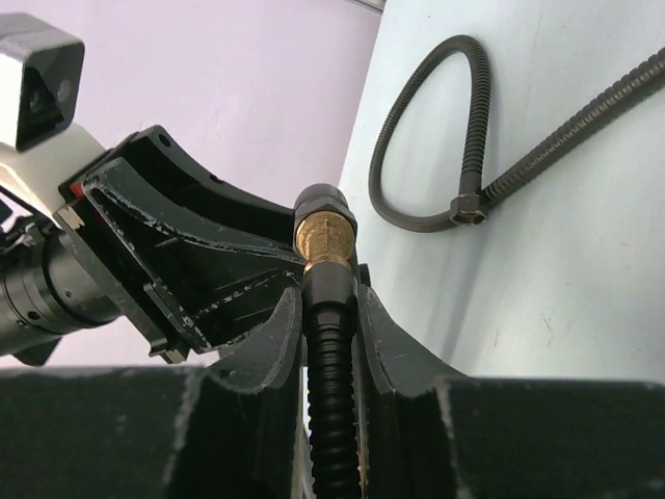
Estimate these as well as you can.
What depth would a depth sensor at the camera report for pixel 464,349 (millimetres)? Answer: 272 mm
Based on this photo, what's the distance between pixel 237,29 and pixel 449,411 (millimetres)? Answer: 768 mm
What distance is there between pixel 494,126 and pixel 629,104 (millimetres)? Answer: 113 mm
the depth at pixel 237,29 (millimetres)? Answer: 678 mm
